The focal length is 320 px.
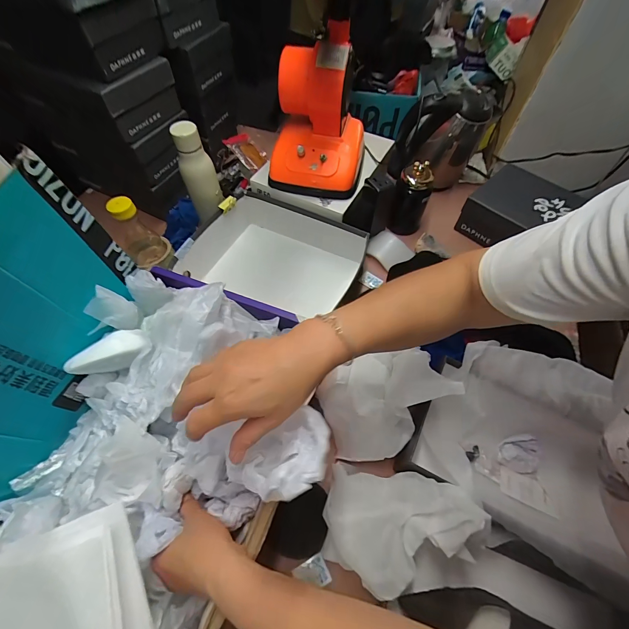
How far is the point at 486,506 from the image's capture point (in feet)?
1.309

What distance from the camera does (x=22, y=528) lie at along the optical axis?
319 millimetres

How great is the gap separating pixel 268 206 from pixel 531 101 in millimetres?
648

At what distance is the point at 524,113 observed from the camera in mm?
744

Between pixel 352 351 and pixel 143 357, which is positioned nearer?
pixel 352 351

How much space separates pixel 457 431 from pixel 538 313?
11.65 inches

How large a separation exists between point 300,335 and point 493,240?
0.626 metres

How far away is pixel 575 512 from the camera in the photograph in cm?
45.5

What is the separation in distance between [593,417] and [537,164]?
2.096 feet

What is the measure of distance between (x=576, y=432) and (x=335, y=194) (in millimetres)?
569

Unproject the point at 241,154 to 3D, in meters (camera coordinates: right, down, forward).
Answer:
(-0.168, -0.369, 0.733)

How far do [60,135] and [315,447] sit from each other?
86.3 cm

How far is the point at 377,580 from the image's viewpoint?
1.250 feet

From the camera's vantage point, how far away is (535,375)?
46.6 cm

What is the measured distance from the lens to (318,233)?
694 millimetres

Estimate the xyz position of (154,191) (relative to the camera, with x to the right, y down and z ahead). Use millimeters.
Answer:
(-361, -277, 714)

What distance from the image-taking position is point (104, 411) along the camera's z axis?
1.366 ft

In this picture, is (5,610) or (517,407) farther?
(517,407)

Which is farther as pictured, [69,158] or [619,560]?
[69,158]

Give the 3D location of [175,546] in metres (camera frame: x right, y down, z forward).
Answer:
(-0.138, 0.230, 0.315)

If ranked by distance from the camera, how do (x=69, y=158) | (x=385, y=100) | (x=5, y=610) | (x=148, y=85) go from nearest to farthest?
(x=5, y=610) < (x=148, y=85) < (x=69, y=158) < (x=385, y=100)

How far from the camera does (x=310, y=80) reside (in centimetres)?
54.6

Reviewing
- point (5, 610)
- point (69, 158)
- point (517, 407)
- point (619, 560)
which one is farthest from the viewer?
point (69, 158)
